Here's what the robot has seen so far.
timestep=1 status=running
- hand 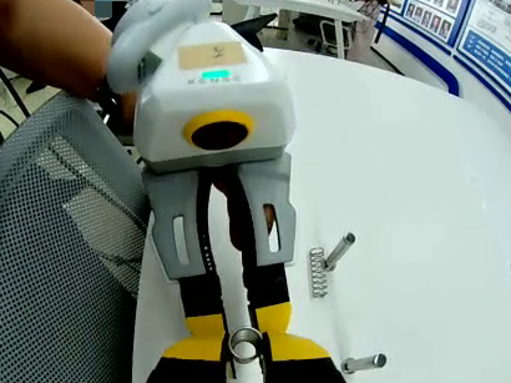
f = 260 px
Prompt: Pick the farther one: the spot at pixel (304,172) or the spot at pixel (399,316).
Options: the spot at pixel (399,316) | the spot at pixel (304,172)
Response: the spot at pixel (304,172)

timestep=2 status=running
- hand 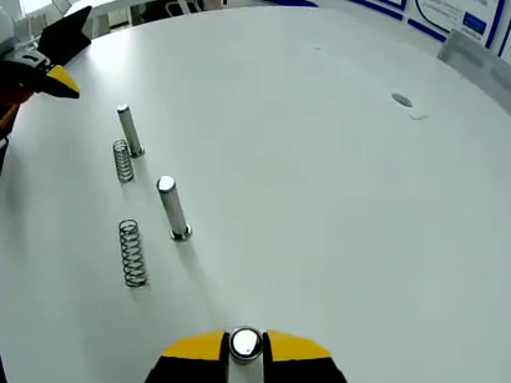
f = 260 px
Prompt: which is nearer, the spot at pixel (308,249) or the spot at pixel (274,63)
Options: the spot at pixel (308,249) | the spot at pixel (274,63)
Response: the spot at pixel (308,249)

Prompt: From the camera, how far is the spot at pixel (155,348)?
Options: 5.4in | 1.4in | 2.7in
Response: 5.4in

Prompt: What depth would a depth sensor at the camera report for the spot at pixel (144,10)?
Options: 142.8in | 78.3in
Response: 78.3in

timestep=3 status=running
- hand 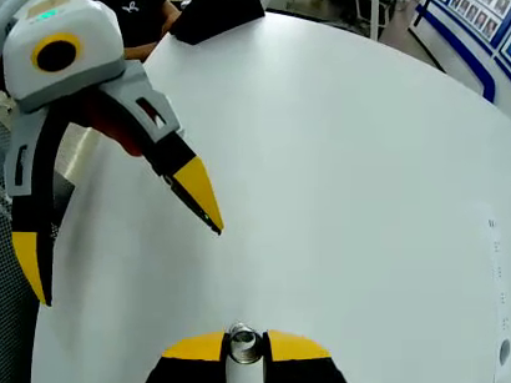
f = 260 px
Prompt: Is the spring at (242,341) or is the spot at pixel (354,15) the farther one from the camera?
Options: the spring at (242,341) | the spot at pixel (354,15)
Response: the spot at pixel (354,15)

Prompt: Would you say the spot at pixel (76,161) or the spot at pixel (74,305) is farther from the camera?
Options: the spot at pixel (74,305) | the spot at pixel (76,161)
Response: the spot at pixel (76,161)

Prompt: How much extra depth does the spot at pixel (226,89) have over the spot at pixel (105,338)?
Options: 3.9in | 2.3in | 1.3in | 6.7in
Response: 6.7in

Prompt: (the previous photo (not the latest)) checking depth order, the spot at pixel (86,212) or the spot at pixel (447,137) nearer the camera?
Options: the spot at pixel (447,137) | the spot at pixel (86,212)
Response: the spot at pixel (86,212)

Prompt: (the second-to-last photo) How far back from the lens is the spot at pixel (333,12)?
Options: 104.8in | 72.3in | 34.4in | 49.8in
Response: 34.4in

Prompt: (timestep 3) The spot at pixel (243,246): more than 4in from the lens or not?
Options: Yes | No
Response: Yes

